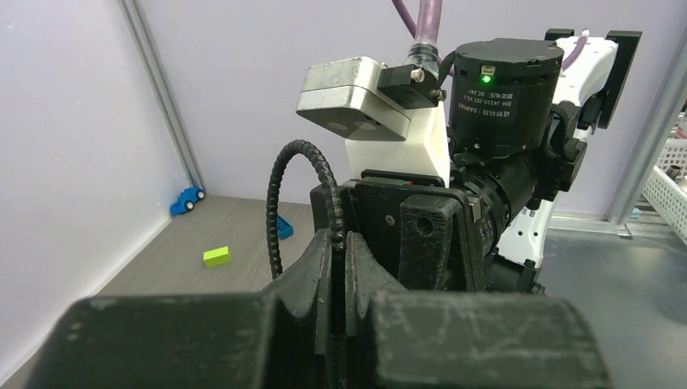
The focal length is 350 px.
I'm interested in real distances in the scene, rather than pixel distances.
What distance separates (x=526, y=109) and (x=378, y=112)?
97 millimetres

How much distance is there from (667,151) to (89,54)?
1.239m

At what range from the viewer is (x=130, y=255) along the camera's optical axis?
2.566 feet

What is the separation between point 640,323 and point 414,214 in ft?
2.034

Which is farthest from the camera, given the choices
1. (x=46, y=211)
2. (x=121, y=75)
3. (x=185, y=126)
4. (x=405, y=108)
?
(x=185, y=126)

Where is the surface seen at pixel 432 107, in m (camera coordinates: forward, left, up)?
(0.148, -0.037, 0.037)

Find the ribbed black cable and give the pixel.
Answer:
(276, 186)

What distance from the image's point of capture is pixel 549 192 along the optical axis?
0.258m

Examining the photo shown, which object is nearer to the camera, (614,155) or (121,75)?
(614,155)

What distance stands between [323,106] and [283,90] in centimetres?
65.5

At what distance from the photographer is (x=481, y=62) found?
0.607 feet

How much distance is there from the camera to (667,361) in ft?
1.609

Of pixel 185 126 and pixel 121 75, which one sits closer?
pixel 121 75

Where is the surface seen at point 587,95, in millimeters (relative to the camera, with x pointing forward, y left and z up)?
(354, -250, 103)

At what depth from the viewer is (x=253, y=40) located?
71.8 centimetres

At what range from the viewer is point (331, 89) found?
148mm

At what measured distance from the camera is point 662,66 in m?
0.568

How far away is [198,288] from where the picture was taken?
2.237 feet
